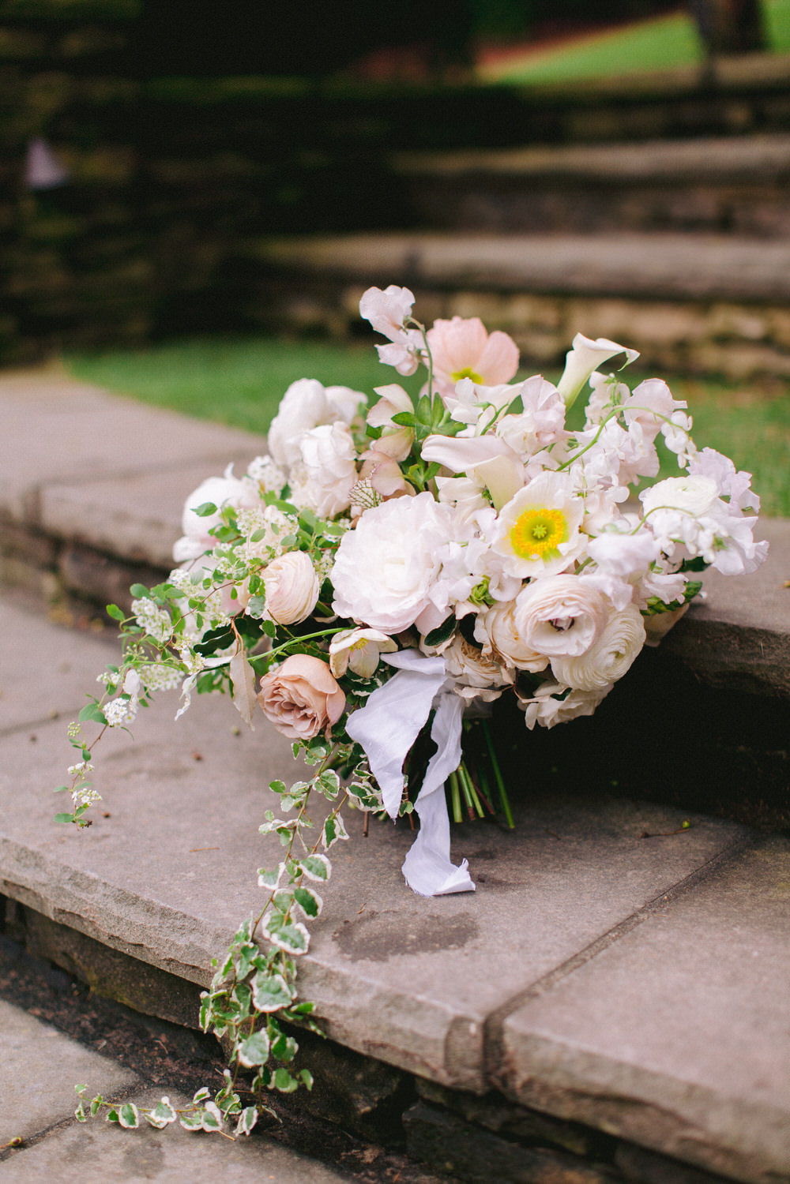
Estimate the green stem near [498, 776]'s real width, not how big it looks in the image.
0.005 m
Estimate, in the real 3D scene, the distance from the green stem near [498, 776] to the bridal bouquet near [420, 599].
0.179 m
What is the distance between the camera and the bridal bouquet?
0.994 m
